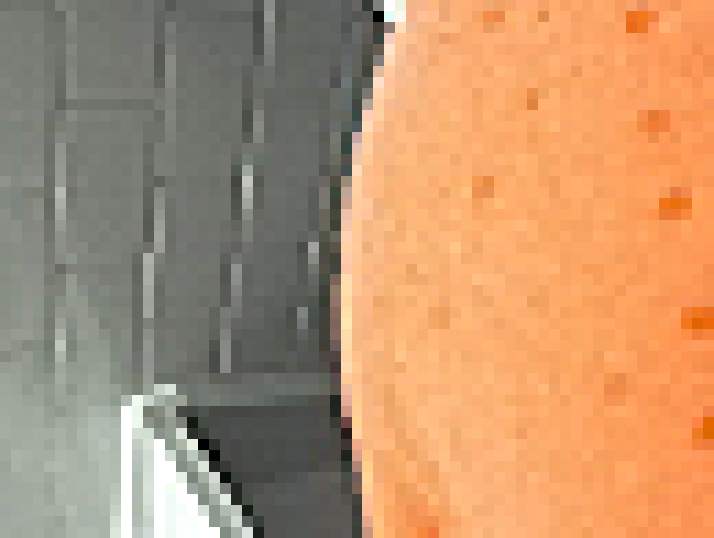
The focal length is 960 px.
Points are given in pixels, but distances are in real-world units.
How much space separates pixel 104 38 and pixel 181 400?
1.260 feet

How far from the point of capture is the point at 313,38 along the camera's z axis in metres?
0.903

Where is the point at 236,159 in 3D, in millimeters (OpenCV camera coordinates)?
(-106, -101, 937)

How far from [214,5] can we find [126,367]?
37.5cm

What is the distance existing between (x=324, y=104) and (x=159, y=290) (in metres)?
0.241

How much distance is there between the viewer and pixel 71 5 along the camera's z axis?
0.800 metres

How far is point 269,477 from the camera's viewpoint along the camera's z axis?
1.108 m

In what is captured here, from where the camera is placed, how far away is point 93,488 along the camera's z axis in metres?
1.079

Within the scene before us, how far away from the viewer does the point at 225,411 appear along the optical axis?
3.435ft

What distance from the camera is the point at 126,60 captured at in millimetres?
841

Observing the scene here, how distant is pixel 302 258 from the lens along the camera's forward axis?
3.395ft

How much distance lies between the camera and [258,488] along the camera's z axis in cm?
109.2

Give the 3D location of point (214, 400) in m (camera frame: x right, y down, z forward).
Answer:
(-0.143, 0.139, 1.046)

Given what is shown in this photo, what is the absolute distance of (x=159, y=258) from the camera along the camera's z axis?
0.959 meters

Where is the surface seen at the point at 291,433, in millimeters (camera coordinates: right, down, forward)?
(-69, 184, 1095)
